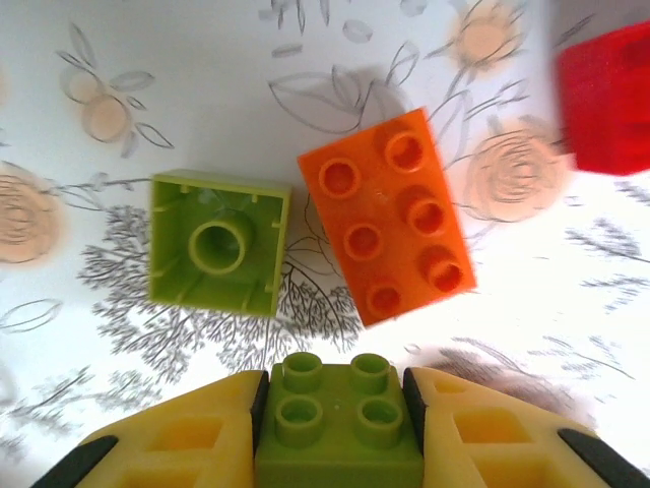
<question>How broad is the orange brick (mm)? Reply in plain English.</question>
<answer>Approximately 31 millimetres.</answer>
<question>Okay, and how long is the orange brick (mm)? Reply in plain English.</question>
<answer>Around 46 millimetres long.</answer>
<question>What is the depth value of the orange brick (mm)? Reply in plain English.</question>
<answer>97 millimetres from the camera.</answer>
